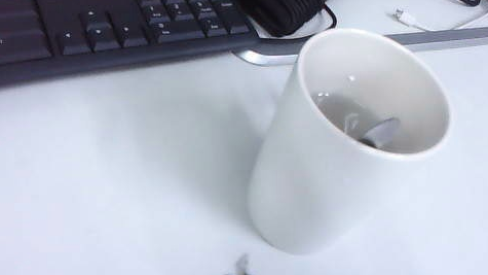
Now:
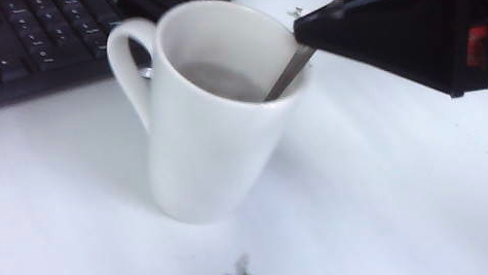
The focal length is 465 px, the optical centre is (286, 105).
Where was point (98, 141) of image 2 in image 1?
[200, 116]
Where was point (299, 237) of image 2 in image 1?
[383, 242]
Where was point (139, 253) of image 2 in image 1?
[230, 230]
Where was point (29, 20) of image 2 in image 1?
out of view
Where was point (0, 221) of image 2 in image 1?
[109, 178]
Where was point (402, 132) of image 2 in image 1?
out of view
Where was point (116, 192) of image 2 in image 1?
[213, 167]
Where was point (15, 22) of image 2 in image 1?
out of view
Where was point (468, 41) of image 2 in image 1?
out of view
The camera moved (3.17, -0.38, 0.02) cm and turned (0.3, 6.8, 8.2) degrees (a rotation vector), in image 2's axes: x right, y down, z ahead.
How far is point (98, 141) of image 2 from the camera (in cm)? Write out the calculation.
In image 1: (200, 116)
Lens distortion: small
Without the rotation = (200, 116) rotated by (-0.3, -6.8, -8.2) degrees = (144, 135)
Parallax in x = 144 − 98 = 46 px
Pixels from centre = 144 − 286 = -142 px
Depth = (focal length × move right − pixels from centre × move ahead) ÷ parallax = (465 × 3.17 − (-142) × 0.02) ÷ 46 = (1474.05 − (-2.84)) ÷ 46 = 1476.89 ÷ 46 = 32.1 cm
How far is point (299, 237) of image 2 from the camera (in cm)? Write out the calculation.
In image 1: (383, 242)
Lens distortion: small
Without the rotation = (383, 242) rotated by (-0.3, -6.8, -8.2) degrees = (345, 231)
Parallax in x = 345 − 299 = 46 px
Pixels from centre = 345 − 286 = 59 px
Depth = (focal length × move right − pixels from centre × move ahead) ÷ parallax = (465 × 3.17 − 59 × 0.02) ÷ 46 = (1474.05 − 1.18) ÷ 46 = 1472.87 ÷ 46 = 32.0 cm
